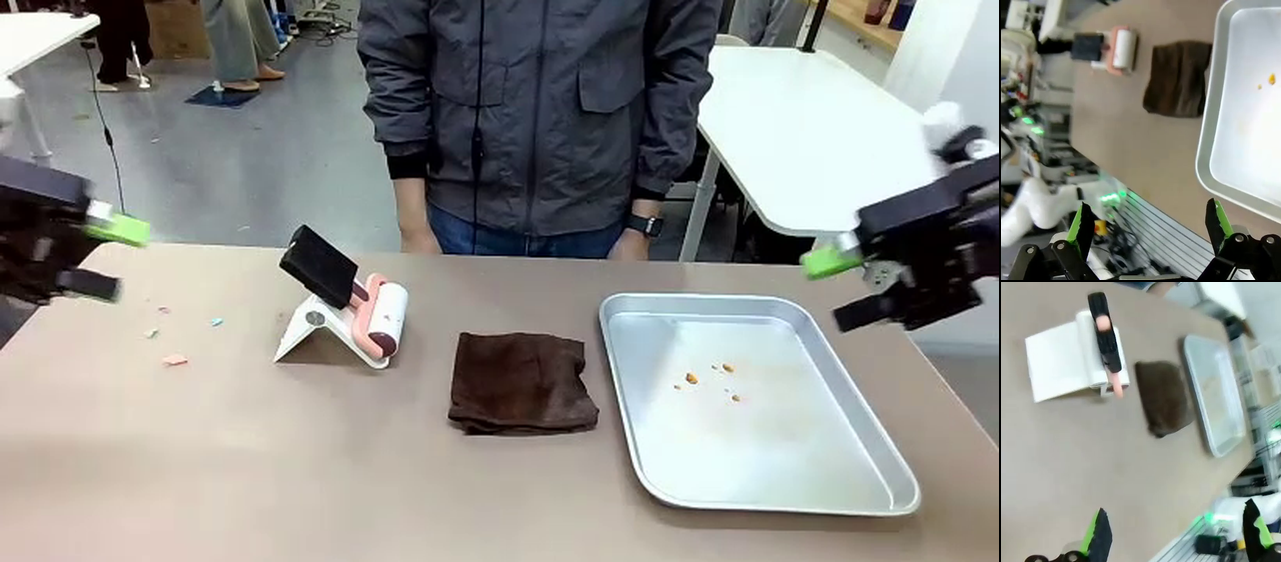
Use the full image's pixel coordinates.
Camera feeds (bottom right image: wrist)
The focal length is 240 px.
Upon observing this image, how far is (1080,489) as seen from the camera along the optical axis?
36.0 cm

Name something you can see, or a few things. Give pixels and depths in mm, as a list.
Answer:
- table (1022, 470): 300 mm

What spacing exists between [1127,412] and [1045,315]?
0.23 metres

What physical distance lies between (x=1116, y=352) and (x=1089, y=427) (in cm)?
16.9

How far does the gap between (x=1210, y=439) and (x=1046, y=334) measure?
18.89 inches

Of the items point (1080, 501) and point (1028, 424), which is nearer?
point (1028, 424)

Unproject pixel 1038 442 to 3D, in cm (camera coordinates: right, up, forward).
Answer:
(-14.5, -2.7, 32.7)

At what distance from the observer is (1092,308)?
258 millimetres

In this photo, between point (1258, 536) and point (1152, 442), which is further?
point (1152, 442)

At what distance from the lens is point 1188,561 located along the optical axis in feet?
2.40

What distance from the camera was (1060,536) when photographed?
316 millimetres

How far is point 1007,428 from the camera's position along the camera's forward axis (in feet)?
0.97

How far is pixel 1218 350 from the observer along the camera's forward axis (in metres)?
0.83

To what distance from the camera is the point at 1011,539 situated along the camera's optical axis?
10.35 inches

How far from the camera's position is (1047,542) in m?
0.30

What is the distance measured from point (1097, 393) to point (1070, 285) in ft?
0.74

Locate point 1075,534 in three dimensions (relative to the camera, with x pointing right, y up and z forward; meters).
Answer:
(-0.102, -0.169, 0.334)
